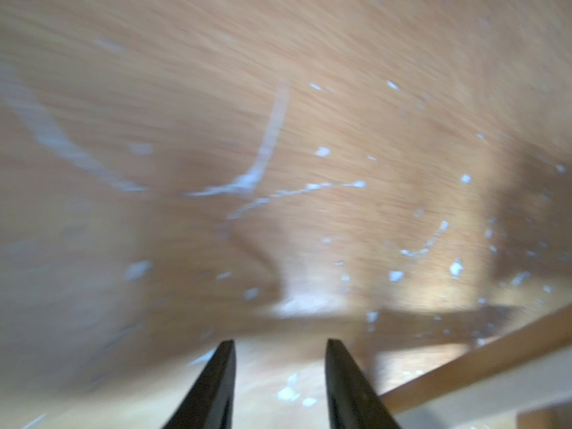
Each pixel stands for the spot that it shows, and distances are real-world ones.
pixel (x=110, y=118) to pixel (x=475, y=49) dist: 184 mm.
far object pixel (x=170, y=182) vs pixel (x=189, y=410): Pixel (x=170, y=182).
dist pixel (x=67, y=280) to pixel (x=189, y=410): 61 mm.
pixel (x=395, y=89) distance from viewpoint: 123 mm.
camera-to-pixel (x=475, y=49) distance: 139 mm.
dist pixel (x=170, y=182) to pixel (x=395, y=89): 114 mm.
